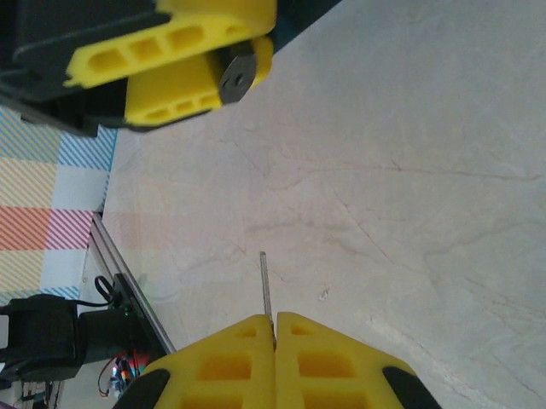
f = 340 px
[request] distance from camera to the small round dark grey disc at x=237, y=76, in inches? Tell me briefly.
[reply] It's 4.7 inches away.
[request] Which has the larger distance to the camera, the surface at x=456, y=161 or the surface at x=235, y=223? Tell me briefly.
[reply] The surface at x=235, y=223 sits farther back.
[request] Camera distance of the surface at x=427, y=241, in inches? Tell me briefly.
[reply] Roughly 6.6 inches from the viewpoint.
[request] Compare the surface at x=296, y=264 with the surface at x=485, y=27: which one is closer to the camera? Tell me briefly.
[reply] The surface at x=485, y=27 is closer.
